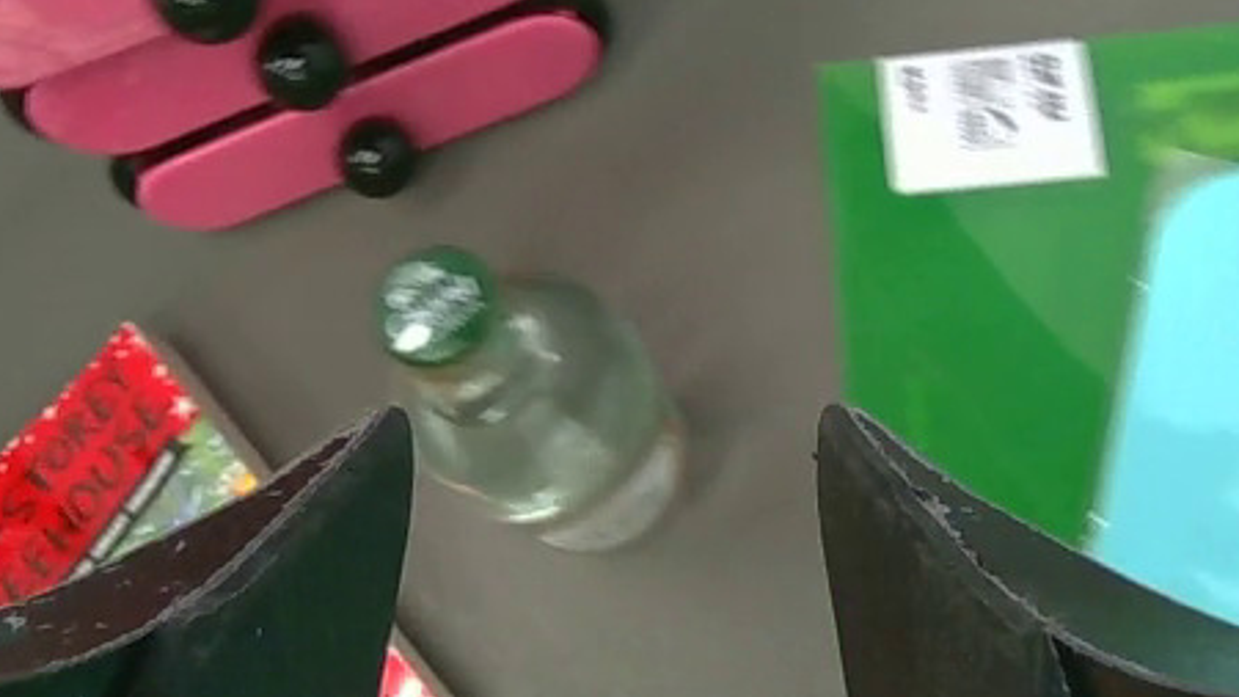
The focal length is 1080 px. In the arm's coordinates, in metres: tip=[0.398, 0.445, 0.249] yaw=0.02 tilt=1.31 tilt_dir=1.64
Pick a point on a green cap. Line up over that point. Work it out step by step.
Green cap: pixel (436, 296)
Spot straight below the gripper: (739, 632)
Offset right in the image ≈ -0.046 m
Offset up in the image ≈ 0.046 m
Image right, in the arm's axes = (cos(yaw), sin(yaw)) = (cos(0.02), sin(0.02)) = (1.000, 0.020)
Image up, in the arm's axes = (-sin(yaw), cos(yaw)) = (-0.020, 1.000)
Move = offset right × image right + offset up × image up = -0.046 × (1.000, 0.020) + 0.046 × (-0.020, 1.000) = (-0.047, 0.045) m
Target = tip + move = (0.398, 0.445) + (-0.047, 0.045) = (0.351, 0.490) m
Length of the move = √((-0.047)² + 0.045²) = 0.065 m
Lined up before the move (within 0.02 m)? 0.065 ≥ 0.02, so no
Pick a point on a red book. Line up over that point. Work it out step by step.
Red book: pixel (130, 455)
Spot straight below the gripper: (739, 632)
Offset right in the image ≈ -0.213 m
Offset up in the image ≈ 0.061 m
Image right, in the arm's axes = (cos(yaw), sin(yaw)) = (cos(0.02), sin(0.02)) = (1.000, 0.020)
Image up, in the arm's axes = (-sin(yaw), cos(yaw)) = (-0.020, 1.000)
Move = offset right × image right + offset up × image up = -0.213 × (1.000, 0.020) + 0.061 × (-0.020, 1.000) = (-0.214, 0.057) m
Target = tip + move = (0.398, 0.445) + (-0.214, 0.057) = (0.184, 0.502) m
Length of the move = √((-0.214)² + 0.057²) = 0.221 m
Lined up before the move (within 0.02 m)? 0.221 ≥ 0.02, so no
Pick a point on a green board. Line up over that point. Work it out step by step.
Green board: pixel (987, 301)
Spot straight below the gripper: (739, 632)
Offset right in the image ≈ 0.089 m
Offset up in the image ≈ 0.105 m
Image right, in the arm's axes = (cos(yaw), sin(yaw)) = (cos(0.02), sin(0.02)) = (1.000, 0.020)
Image up, in the arm's axes = (-sin(yaw), cos(yaw)) = (-0.020, 1.000)
Move = offset right × image right + offset up × image up = 0.089 × (1.000, 0.020) + 0.105 × (-0.020, 1.000) = (0.087, 0.107) m
Target = tip + move = (0.398, 0.445) + (0.087, 0.107) = (0.485, 0.552) m
Length of the move = √(0.087² + 0.107²) = 0.138 m
Lined up before the move (within 0.02 m)? 0.138 ≥ 0.02, so no
